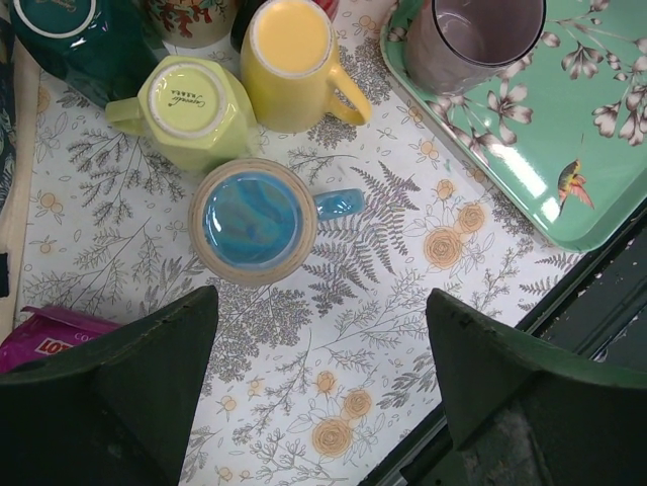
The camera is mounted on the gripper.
> If a banner gradually covered the image from the top down, which of the purple sweet packet near (55, 329) or the mug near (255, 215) would be hidden first?
A: the purple sweet packet B: the mug
B
> If a spotlight sweeping sideways lit the purple sweet packet near (55, 329) first and then the mug, which way was it moving, right or left?
A: left B: right
B
> Would the part of the tray near (558, 122) be in the half of this photo touching the neighbouring image if the neighbour went on the right?
A: no B: yes
B
> Which side of the purple sweet packet near (55, 329), right or left in the camera view, faces away from the mug?
A: right B: left
B
> If the tray near (558, 122) gets towed away from the middle of the image, which side goes first, right or left?
A: left B: right
B
